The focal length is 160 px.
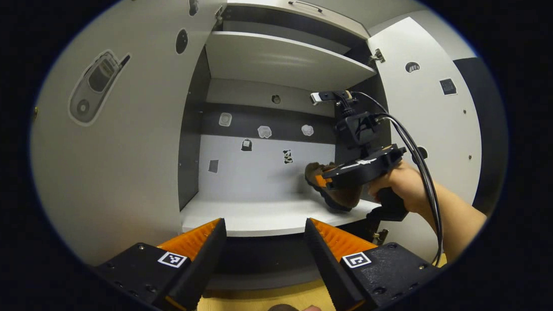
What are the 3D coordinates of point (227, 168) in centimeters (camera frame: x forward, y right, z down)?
(48.2, -15.1, 4.7)

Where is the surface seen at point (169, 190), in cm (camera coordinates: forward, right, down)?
(17.1, -13.9, 5.3)

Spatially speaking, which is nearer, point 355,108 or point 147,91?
point 147,91

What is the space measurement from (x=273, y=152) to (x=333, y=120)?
273mm

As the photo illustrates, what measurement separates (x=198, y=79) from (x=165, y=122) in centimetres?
22.4

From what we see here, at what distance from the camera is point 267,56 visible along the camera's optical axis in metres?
0.346

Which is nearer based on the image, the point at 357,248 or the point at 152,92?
the point at 357,248

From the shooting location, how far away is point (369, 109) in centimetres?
40.5

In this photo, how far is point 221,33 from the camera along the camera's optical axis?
0.244 m

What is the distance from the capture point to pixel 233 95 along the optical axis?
47.3 centimetres

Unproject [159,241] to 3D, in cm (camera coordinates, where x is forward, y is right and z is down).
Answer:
(12.3, -13.2, 11.6)

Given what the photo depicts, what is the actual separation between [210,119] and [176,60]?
0.338 m

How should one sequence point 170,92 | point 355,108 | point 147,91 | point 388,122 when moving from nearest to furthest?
point 147,91 → point 170,92 → point 388,122 → point 355,108

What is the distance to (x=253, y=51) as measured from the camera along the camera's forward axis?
1.067ft

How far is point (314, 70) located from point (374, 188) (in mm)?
395

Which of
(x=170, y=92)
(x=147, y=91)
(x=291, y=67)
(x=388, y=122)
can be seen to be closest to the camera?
(x=147, y=91)

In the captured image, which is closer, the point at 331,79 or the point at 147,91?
the point at 147,91

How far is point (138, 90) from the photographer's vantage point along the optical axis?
8.2 cm

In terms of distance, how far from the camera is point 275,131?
1.687 feet

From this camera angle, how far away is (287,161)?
1.737 feet

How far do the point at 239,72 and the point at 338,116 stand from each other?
0.395 m

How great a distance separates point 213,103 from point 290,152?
1.017 feet

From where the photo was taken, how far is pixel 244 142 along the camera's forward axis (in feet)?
1.608
